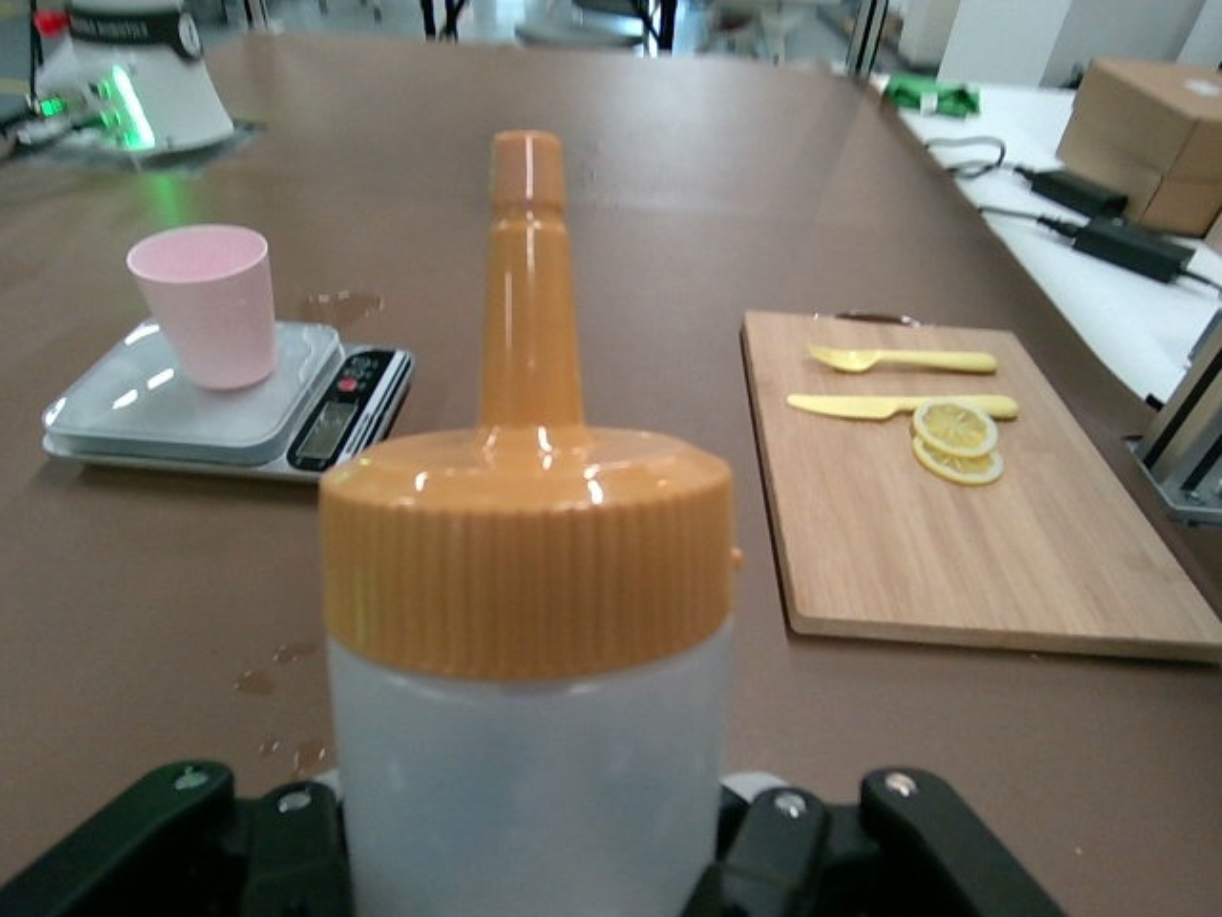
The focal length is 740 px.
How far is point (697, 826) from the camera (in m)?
0.098
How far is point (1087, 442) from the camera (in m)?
0.526
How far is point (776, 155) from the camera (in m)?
1.014
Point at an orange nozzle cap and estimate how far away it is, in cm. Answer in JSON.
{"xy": [526, 631], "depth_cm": 8.2}
